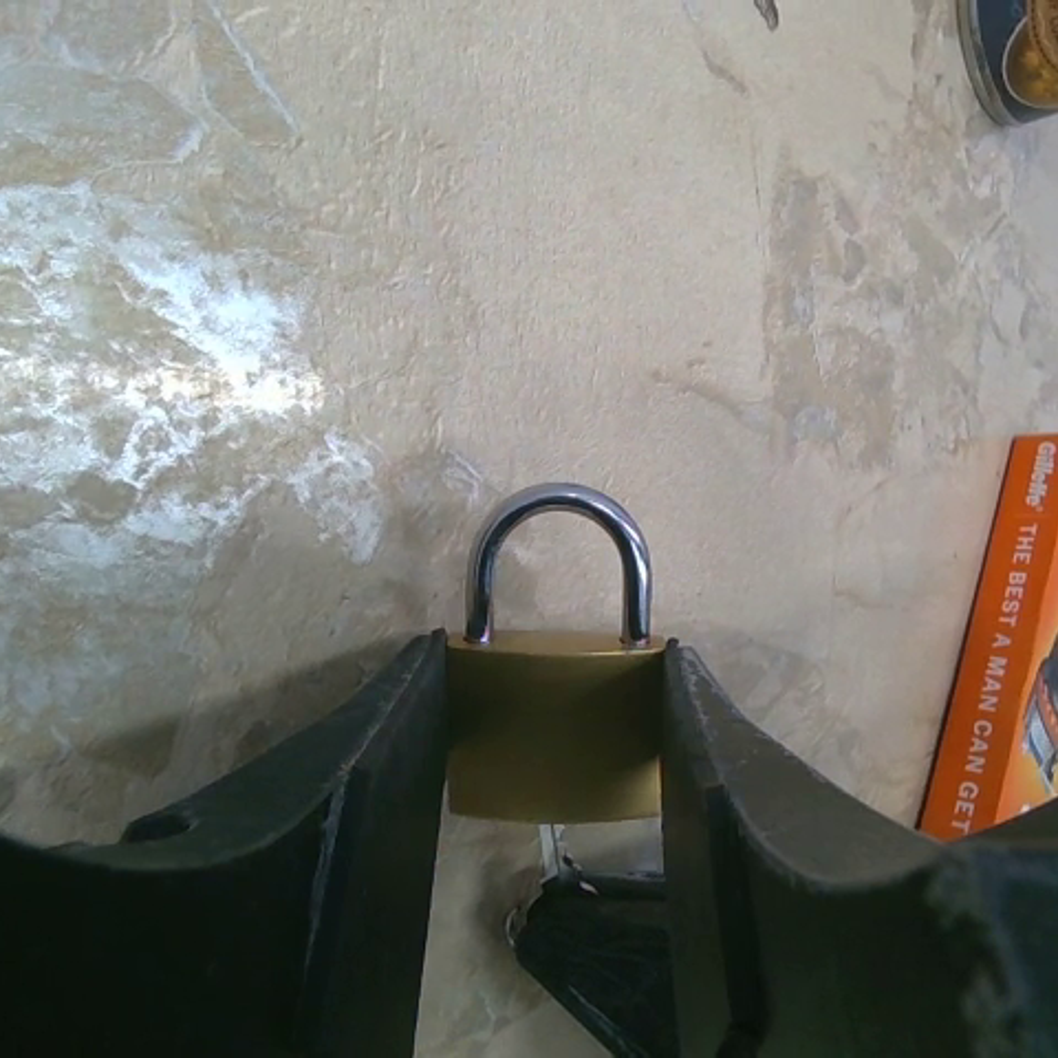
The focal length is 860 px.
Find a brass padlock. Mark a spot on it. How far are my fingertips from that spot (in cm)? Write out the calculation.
Where the fingertips would meet: at (552, 678), depth ≈ 14.8 cm
Brass padlock: at (554, 710), depth ≈ 13.7 cm
Forward = object depth - fingertip depth = 13.7 - 14.8 = -1.1 cm
Right of the fingertips ≈ 0.1 cm
Down from the fingertips ≈ 0.3 cm
Straight-line distance = sqrt(forward^2 + right^2 + down^2) = sqrt((-1.1)^2 + 0.1^2 + 0.3^2) = 1.1 cm
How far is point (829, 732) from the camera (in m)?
0.252
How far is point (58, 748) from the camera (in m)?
0.114
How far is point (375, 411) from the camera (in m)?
0.146
